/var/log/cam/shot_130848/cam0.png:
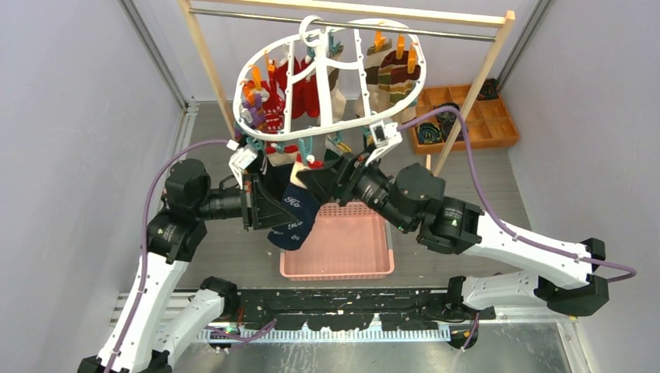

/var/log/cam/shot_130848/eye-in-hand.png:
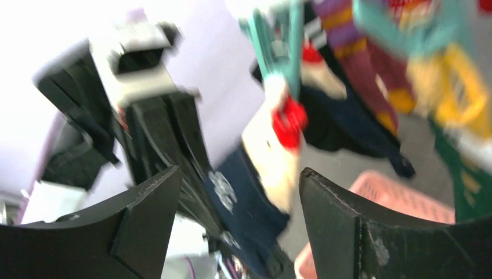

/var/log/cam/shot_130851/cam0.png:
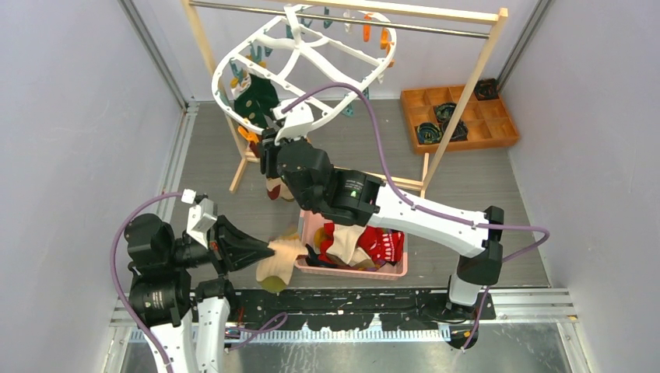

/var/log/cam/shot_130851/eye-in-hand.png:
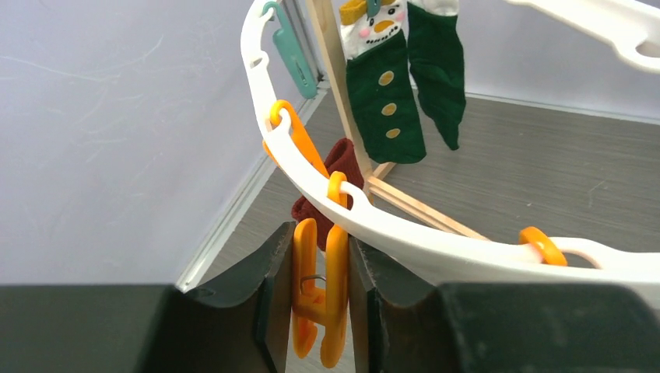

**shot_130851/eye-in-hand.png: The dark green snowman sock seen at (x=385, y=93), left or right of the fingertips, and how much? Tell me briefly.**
About 75 mm right, I think.

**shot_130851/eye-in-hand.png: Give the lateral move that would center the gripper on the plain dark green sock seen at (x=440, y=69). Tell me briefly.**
140 mm right, roughly.

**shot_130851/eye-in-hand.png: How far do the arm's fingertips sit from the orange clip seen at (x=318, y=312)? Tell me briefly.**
37 mm in a straight line.

